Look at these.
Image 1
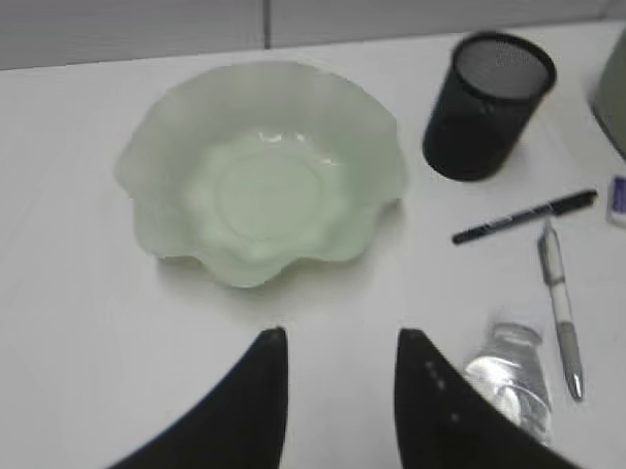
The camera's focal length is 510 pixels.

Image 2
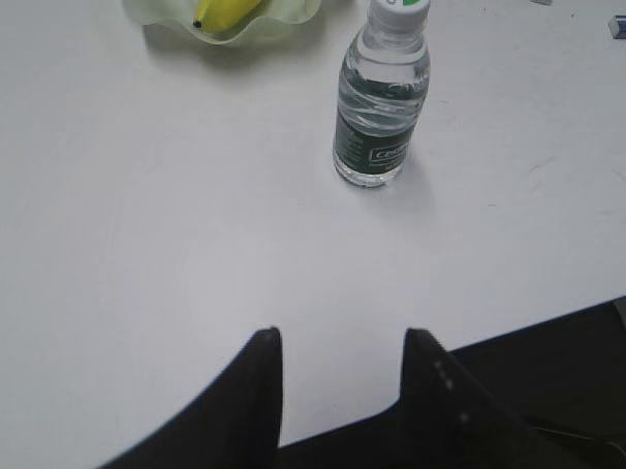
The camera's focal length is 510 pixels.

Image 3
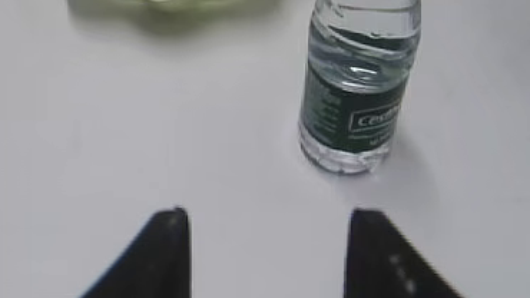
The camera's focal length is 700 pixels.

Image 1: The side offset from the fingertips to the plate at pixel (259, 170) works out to 6.7 cm left.
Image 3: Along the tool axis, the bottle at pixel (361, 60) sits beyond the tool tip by 24.2 cm.
